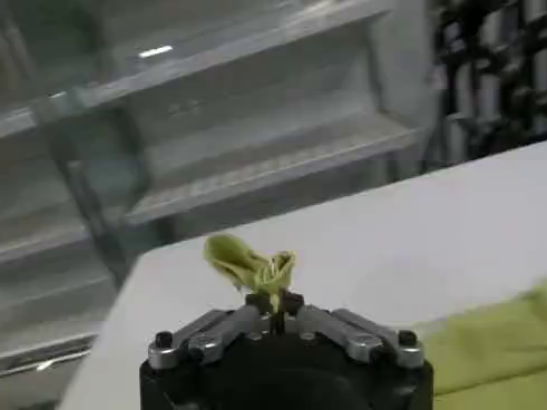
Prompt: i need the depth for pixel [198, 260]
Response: The depth of pixel [198, 260] is 575 millimeters.

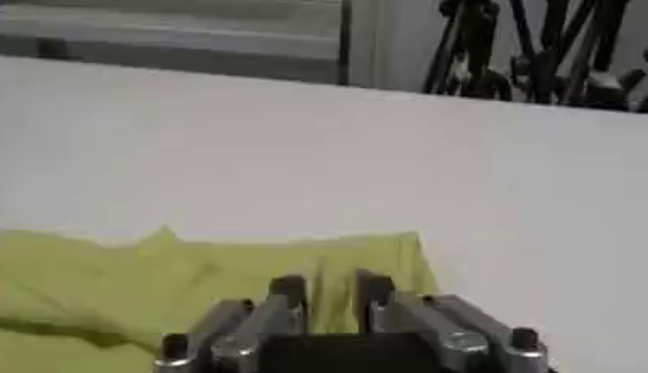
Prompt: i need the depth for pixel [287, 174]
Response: The depth of pixel [287, 174] is 411 millimeters.

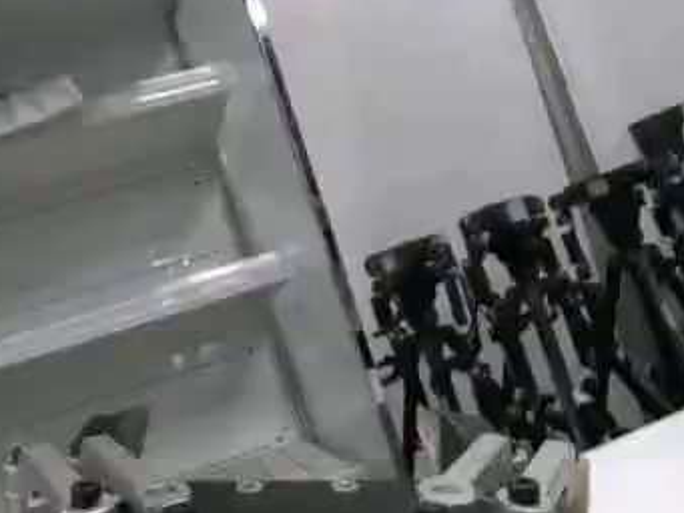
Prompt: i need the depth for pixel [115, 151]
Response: The depth of pixel [115, 151] is 1203 millimeters.

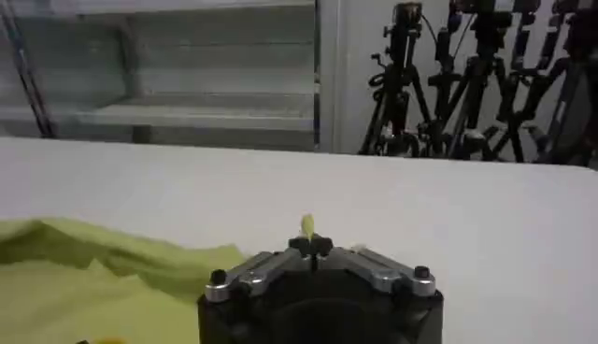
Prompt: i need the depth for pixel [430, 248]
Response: The depth of pixel [430, 248] is 309 millimeters.

